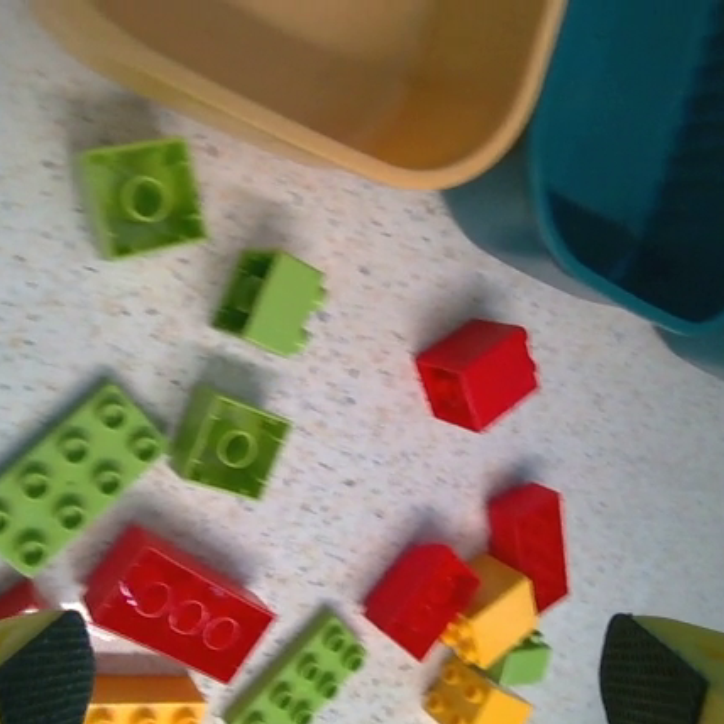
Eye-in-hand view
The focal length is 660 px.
<question>Lateral offset, tool tip to the green lego at 278,706, in centimeters?</question>
<answer>Left: 2.8 cm.</answer>
<question>I need the approach-axis distance from the fingertips to the green lego at 278,706. Measure in centimeters.</question>
<answer>12.2 cm.</answer>
